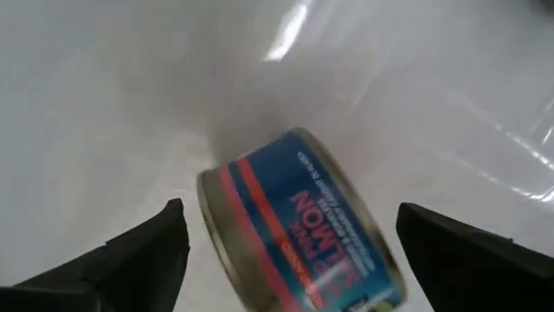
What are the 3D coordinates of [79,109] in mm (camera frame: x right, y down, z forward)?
(-85, -20, 136)

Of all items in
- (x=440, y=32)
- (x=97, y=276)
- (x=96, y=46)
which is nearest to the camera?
(x=97, y=276)

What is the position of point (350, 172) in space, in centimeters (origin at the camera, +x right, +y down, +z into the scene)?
(3.9, 0.9, 17.1)

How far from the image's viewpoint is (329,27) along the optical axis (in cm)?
14.0

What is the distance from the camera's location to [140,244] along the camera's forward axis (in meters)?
0.073

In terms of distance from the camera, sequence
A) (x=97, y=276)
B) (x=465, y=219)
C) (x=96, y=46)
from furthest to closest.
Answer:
(x=465, y=219)
(x=96, y=46)
(x=97, y=276)

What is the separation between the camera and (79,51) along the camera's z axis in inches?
5.01

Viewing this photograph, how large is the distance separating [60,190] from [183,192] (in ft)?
0.187

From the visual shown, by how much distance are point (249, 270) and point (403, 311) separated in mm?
188

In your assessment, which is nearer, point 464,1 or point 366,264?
point 366,264

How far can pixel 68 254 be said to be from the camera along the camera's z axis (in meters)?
0.162

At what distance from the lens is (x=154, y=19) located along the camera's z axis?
127mm

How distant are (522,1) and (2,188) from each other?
10.00 inches

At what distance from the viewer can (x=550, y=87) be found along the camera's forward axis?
6.70 inches

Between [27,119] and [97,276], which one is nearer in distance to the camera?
[97,276]

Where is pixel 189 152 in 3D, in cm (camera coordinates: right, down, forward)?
(-4.1, -0.2, 15.2)

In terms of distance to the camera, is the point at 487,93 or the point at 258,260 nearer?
the point at 258,260

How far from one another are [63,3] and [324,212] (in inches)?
4.87

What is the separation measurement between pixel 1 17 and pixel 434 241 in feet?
0.551

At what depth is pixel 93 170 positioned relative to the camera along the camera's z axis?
0.148 m

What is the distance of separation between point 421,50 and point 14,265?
22.9 centimetres

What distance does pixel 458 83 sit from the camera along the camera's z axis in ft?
0.527

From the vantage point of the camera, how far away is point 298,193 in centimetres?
8.9
